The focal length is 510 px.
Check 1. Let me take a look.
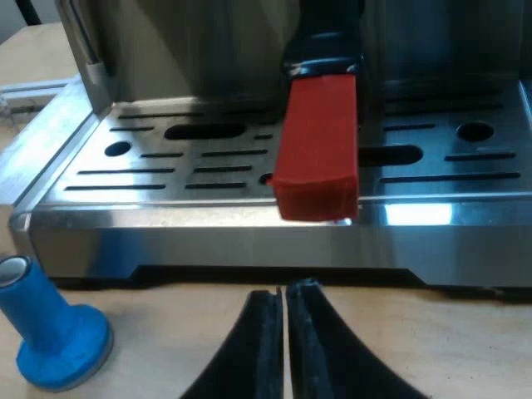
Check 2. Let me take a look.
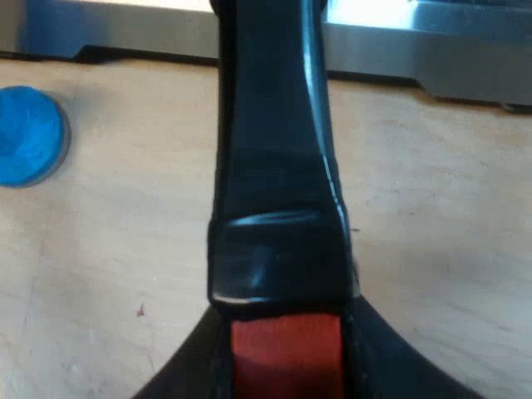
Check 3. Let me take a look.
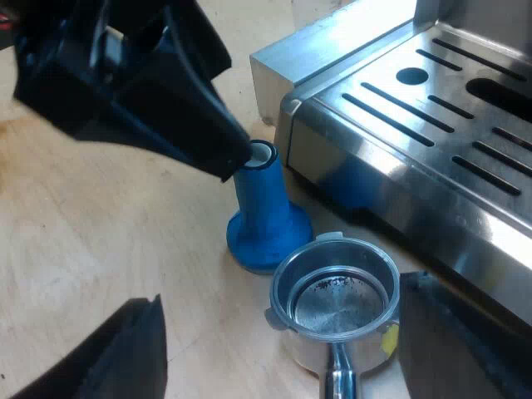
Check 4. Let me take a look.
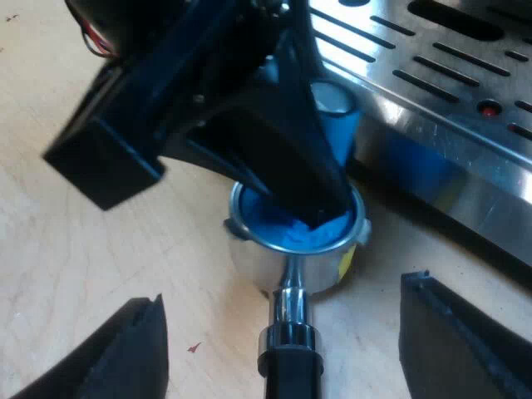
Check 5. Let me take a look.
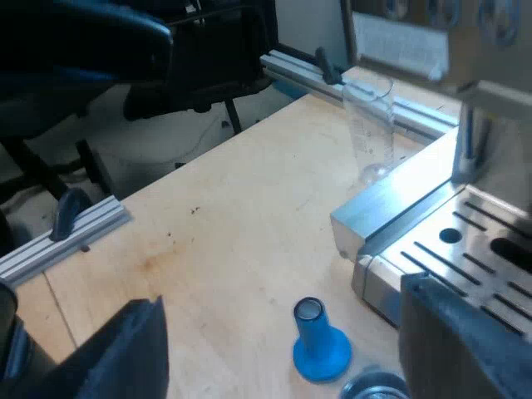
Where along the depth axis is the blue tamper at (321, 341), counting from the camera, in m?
0.406 meters.

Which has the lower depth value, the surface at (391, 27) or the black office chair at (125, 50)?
The black office chair at (125, 50).

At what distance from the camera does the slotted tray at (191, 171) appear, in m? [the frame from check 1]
0.305 meters.

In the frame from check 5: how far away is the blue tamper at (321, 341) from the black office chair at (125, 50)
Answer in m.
0.282 meters.

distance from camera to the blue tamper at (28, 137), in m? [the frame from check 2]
0.238 meters.

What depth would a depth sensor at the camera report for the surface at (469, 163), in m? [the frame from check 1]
0.260 meters.

